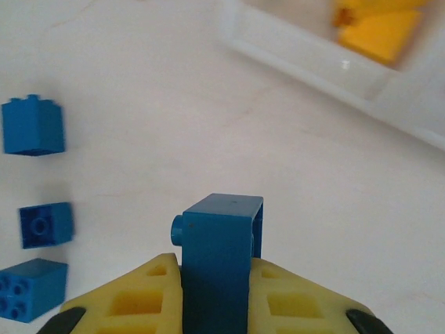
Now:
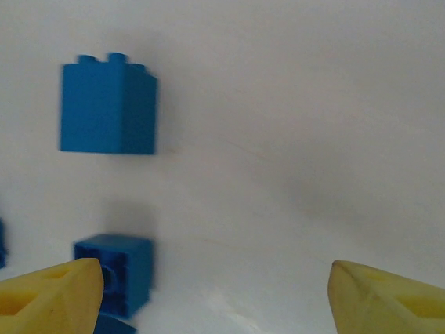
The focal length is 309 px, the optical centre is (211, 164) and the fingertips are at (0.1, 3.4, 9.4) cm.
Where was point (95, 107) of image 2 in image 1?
[22, 125]
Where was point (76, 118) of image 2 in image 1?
[12, 133]
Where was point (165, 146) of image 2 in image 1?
[71, 145]
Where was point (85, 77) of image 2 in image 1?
[15, 110]
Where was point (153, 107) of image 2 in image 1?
[61, 123]
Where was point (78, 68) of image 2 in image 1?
[10, 105]
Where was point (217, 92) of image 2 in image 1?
[96, 110]
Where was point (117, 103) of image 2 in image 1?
[34, 121]
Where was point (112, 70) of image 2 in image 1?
[30, 104]
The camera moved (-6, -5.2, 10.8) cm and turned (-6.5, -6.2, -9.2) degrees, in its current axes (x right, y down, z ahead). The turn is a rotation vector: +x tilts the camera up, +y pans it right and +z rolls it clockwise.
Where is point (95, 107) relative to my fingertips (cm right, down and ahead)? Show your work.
Match in image 1: (22, 125)
Lens distortion: small
Corrected for the turn = (22, 125) rotated by (6.5, 6.2, 9.2) degrees = (72, 66)
Parallax in y = 66 − 107 = -41 px
Pixels from centre = 66 − 164 = -98 px
Depth = (focal length × move down − pixels from centre × move ahead) / parallax = (309 × (-5.2) − (-98) × 10.8) / (-41) = (-1606.8 − (-1058.4)) / (-41) = -548.4 / (-41) = 13.4 cm
Right of the camera = (x − centre x) × depth / focal length = (95 − 211) × 13.4 / 309 = -5.0 cm
Down from the camera = (y − centre y) × depth / focal length = (107 − 164) × 13.4 / 309 = -2.5 cm
Offset = (right, down, depth) − fingertips = (-5.0, -2.5, 13.4) − (0.1, 3.4, 9.4) = (-5.1, -5.9, 4.0) cm
Between the fingers? no
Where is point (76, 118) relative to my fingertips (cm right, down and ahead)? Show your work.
Match in image 1: (12, 133)
Lens distortion: small
Corrected for the turn = (12, 133) rotated by (6.5, 6.2, 9.2) degrees = (62, 72)
Parallax in y = 72 − 118 = -46 px
Pixels from centre = 72 − 164 = -92 px
Depth = (focal length × move down − pixels from centre × move ahead) / parallax = (309 × (-5.2) − (-92) × 10.8) / (-46) = (-1606.8 − (-993.6)) / (-46) = -613.2 / (-46) = 13.3 cm
Right of the camera = (x − centre x) × depth / focal length = (76 − 211) × 13.3 / 309 = -5.8 cm
Down from the camera = (y − centre y) × depth / focal length = (118 − 164) × 13.3 / 309 = -2.0 cm
Offset = (right, down, depth) − fingertips = (-5.8, -2.0, 13.3) − (0.1, 3.4, 9.4) = (-5.9, -5.4, 3.9) cm
Between the fingers? no
